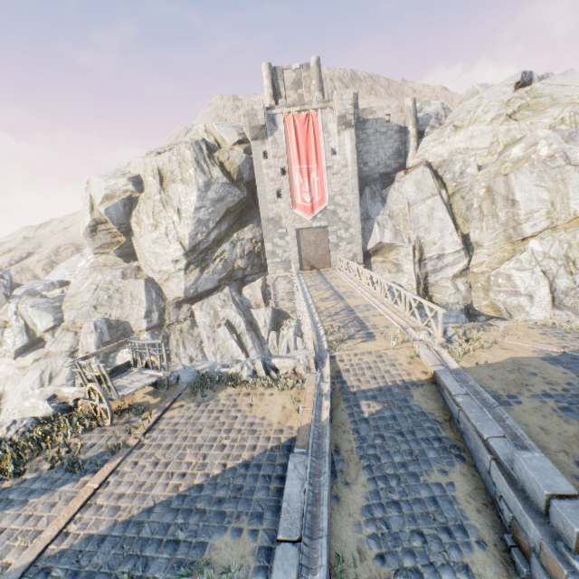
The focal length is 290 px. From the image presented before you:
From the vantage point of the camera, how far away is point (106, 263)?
3080 cm

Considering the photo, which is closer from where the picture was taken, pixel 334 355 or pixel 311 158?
pixel 334 355

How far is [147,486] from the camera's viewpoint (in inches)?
220

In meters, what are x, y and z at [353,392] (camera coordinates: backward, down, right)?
(-8.27, 2.93, 1.82)

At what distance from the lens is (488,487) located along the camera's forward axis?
5453 mm

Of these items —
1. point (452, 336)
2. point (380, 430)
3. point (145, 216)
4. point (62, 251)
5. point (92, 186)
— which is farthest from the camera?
point (62, 251)

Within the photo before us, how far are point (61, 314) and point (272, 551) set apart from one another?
30.9 meters

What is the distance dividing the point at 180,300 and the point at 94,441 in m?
21.6

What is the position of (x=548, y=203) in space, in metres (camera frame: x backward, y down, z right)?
(-19.62, -5.86, 17.57)

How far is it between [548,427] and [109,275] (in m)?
33.1

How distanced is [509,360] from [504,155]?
2205 centimetres

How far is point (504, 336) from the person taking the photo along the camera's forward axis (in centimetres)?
988

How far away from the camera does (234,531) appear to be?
4.55 m

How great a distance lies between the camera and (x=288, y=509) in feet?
15.3

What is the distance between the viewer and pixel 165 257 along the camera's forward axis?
88.7 ft

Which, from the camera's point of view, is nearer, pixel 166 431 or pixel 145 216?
pixel 166 431

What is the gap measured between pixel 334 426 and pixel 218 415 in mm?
2970

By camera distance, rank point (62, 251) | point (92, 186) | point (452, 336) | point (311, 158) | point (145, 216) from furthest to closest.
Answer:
point (62, 251)
point (92, 186)
point (145, 216)
point (311, 158)
point (452, 336)

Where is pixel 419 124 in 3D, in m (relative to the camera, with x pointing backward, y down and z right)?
(-28.61, -16.32, 12.83)

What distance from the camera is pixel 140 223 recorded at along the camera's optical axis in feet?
93.4

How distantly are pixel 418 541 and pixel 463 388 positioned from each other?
357cm

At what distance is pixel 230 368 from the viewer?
9391 millimetres

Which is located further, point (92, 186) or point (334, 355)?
point (92, 186)
